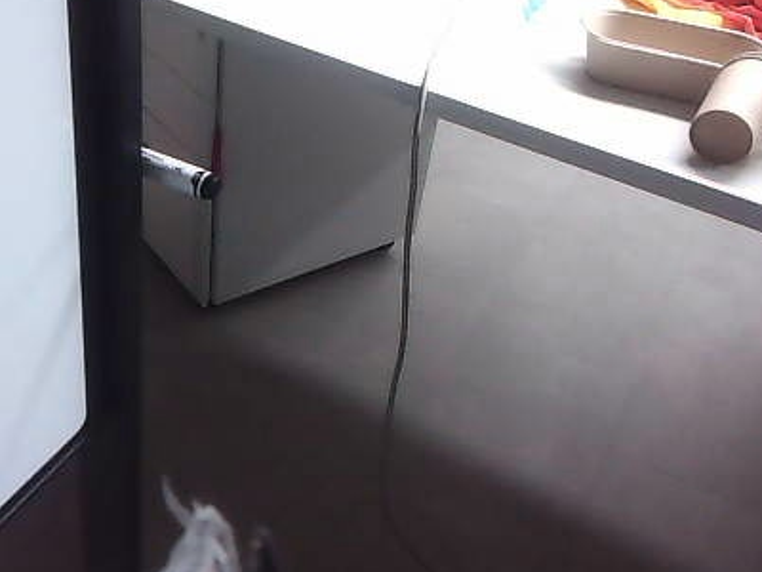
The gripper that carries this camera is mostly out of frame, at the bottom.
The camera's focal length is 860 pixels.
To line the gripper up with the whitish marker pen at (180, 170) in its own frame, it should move 74 millimetres left and 136 millimetres down.
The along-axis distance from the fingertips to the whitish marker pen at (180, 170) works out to 378 millimetres.
